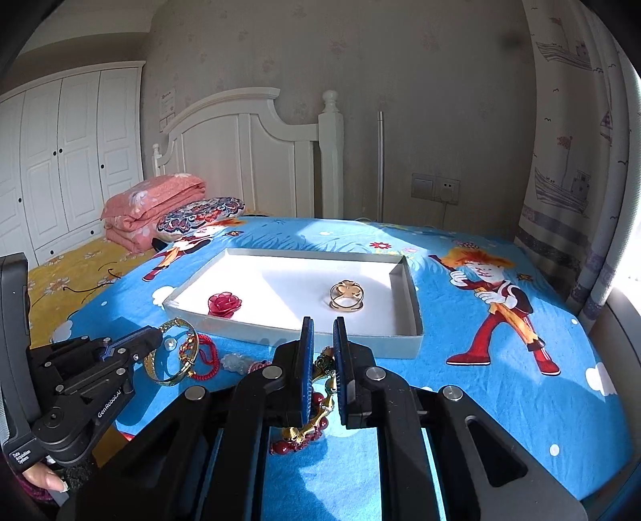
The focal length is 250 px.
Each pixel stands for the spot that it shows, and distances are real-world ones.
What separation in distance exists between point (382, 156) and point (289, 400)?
80.9cm

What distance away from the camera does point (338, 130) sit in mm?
810

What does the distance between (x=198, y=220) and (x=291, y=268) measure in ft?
1.877

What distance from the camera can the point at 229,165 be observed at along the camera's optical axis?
1.118 m

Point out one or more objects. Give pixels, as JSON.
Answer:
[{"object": "jeweled bangle", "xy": [327, 385]}]

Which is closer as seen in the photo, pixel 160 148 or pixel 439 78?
pixel 439 78

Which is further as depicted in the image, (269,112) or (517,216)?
(269,112)

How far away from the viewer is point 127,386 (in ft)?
0.340

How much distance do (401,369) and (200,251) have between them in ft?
1.425

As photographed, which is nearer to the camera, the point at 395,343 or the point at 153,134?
the point at 395,343

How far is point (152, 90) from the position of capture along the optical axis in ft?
4.289

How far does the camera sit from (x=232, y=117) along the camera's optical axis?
3.260 ft

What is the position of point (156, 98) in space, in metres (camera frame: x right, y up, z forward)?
(-1.355, 1.353, 1.321)

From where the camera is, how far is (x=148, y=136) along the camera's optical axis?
1.521m

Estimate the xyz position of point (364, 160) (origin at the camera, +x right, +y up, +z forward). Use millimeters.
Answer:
(157, 390, 853)

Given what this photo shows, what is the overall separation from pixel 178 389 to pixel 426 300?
30.8 centimetres

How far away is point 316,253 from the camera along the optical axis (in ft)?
1.223

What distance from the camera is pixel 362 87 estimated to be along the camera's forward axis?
732mm
